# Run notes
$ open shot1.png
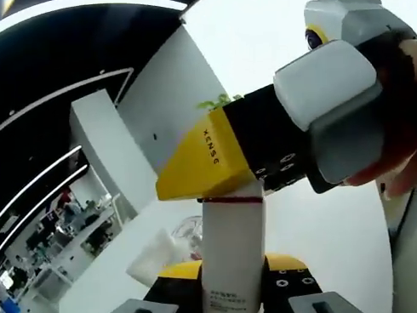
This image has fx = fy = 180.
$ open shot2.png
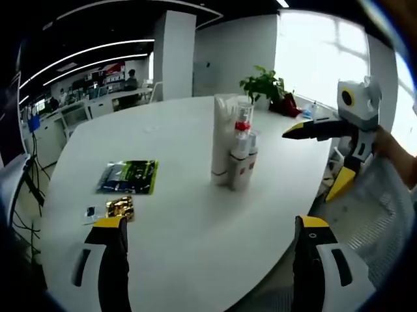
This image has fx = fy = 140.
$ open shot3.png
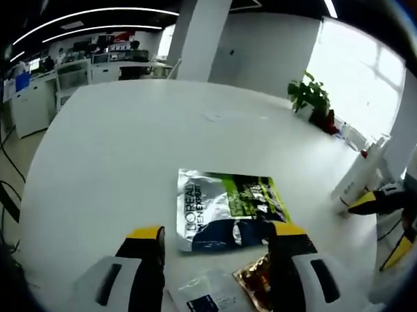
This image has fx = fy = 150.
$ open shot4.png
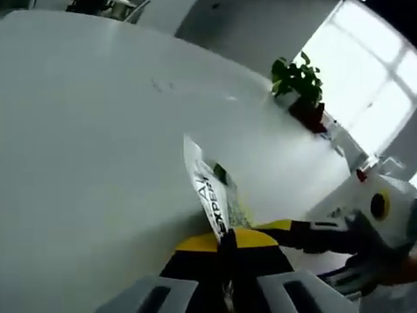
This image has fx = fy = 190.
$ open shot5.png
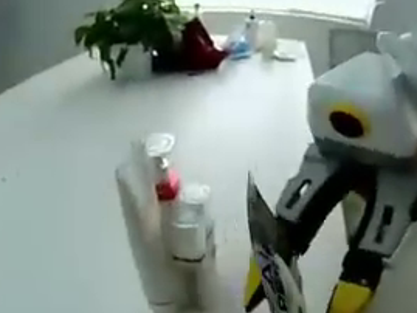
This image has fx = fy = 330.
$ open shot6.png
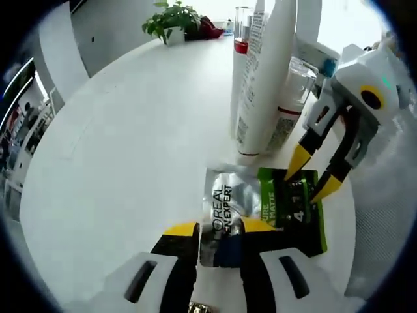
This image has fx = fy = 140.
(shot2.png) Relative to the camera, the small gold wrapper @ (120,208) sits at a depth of 0.7 feet.
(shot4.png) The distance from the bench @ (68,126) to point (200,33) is 11.2 feet.
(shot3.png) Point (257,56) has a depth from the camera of 7.8 feet.
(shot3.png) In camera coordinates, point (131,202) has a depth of 0.5 feet.
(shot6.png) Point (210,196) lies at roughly 0.5 feet from the camera.
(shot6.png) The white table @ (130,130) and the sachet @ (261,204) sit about 0.8 feet from each other.
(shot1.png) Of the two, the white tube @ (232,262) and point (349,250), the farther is point (349,250).
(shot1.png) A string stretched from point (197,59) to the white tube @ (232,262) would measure 9.2 feet.
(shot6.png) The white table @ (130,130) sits 0.7 feet from the camera.
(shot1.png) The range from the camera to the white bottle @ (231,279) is 0.2 feet.
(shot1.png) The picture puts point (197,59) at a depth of 8.0 feet.
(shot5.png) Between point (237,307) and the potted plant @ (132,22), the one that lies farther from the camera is the potted plant @ (132,22).
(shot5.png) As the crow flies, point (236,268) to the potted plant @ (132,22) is 2.8 feet.
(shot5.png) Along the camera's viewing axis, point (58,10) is 8.2 feet out.
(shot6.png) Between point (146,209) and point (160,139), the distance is 0.3 feet.
